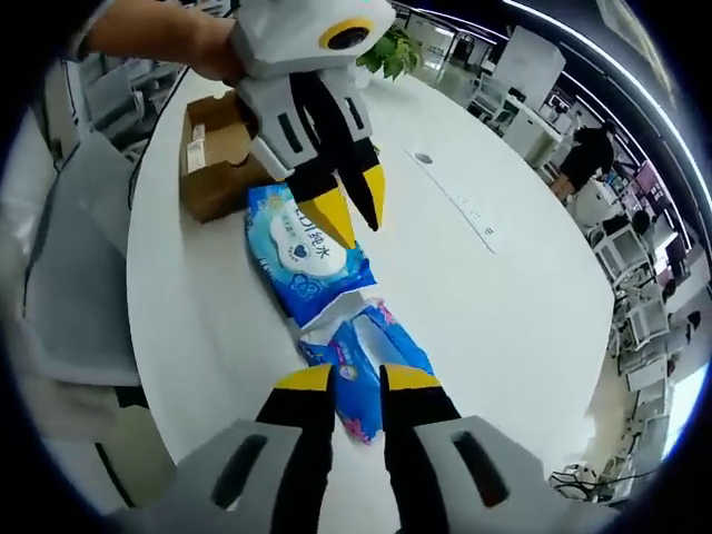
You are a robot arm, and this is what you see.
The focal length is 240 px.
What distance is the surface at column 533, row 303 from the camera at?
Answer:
33.6 cm
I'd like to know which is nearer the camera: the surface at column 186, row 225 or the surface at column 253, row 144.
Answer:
The surface at column 253, row 144
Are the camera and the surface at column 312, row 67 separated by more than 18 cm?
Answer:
No
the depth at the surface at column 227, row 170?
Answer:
24.1 cm
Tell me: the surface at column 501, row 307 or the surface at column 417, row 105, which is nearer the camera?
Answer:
The surface at column 501, row 307
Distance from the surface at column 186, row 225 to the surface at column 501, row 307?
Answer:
49.8 cm
